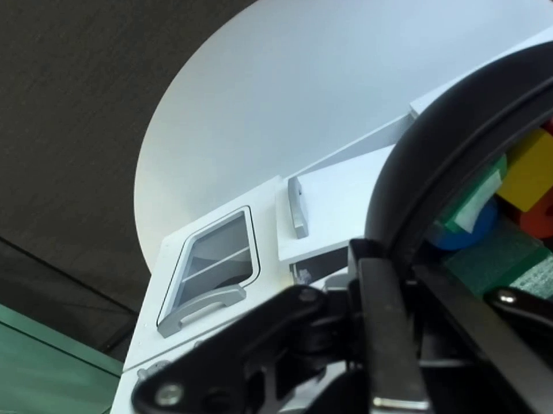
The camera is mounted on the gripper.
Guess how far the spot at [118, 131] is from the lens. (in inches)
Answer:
Along the camera's viewing axis, the spot at [118, 131] is 62.9in out.
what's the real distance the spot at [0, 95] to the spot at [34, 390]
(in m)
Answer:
The estimated distance from the spot at [34, 390] to the spot at [0, 95] is 1.094m.
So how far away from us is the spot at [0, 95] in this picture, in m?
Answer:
The spot at [0, 95] appears at a camera distance of 1.515m.
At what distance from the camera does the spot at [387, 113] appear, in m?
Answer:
From the viewpoint of this photo, the spot at [387, 113] is 0.745m away.
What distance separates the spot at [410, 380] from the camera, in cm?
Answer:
In this image, the depth of the spot at [410, 380] is roughly 7.6cm.
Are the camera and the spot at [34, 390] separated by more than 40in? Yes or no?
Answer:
Yes.
